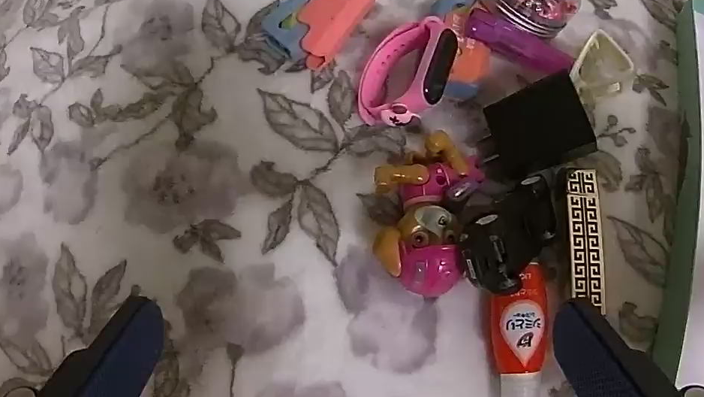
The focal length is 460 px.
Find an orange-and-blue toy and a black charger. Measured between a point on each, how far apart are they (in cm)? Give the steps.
Orange-and-blue toy: pixel (329, 14), depth ~ 26.8 cm
Black charger: pixel (541, 121), depth ~ 21.5 cm
Gap across the image ~ 12.8 cm
Depth gap = 26.8 - 21.5 = 5.3 cm
Straight-line distance = sqrt(gap across the image**2 + depth gap**2) = sqrt(12.8**2 + 5.3**2) = 13.9 cm
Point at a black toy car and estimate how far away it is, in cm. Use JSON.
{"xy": [507, 239], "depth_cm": 19.1}
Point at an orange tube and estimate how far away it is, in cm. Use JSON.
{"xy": [518, 330], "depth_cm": 19.0}
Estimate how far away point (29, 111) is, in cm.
27.6
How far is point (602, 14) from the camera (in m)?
0.29
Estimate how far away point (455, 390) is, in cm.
19.7
